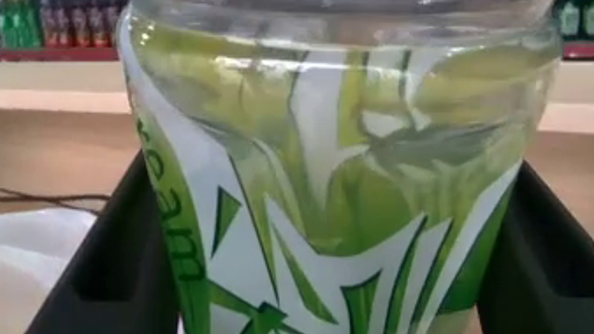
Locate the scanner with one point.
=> I don't see the scanner anywhere in the frame.
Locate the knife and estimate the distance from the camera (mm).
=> I don't see any knife in this image.
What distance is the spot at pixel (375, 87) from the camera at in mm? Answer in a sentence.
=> The camera sees the spot at pixel (375, 87) at a depth of 70 millimeters.
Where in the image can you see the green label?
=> (334, 185)
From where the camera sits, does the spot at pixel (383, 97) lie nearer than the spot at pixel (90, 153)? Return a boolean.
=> true
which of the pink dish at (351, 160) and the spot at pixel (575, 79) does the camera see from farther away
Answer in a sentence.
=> I don't see a pink dish.
